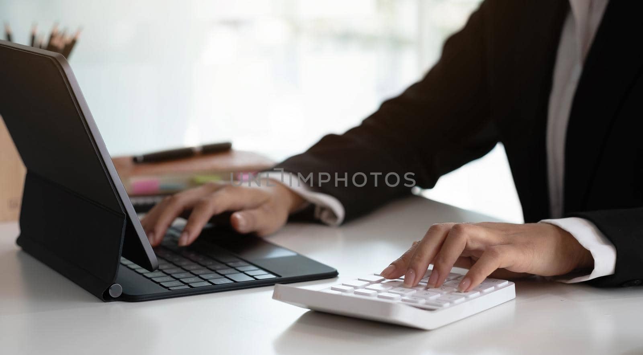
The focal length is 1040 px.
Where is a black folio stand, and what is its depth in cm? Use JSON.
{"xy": [72, 235], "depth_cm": 86.4}
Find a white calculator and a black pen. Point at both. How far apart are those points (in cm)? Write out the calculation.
White calculator: pixel (400, 300), depth ≈ 73.7 cm
Black pen: pixel (183, 152), depth ≈ 141.2 cm
Difference in the image plane ≈ 27.2 cm
Depth difference = 141.2 − 73.7 = 67.5 cm
Straight-line distance = √(difference in the image plane² + depth difference²) = √(27.2² + 67.5²) = 72.8 cm
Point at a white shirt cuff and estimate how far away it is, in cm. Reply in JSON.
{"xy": [318, 199], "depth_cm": 108.6}
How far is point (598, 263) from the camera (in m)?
0.800
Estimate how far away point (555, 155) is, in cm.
114.8
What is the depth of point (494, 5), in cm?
120.2
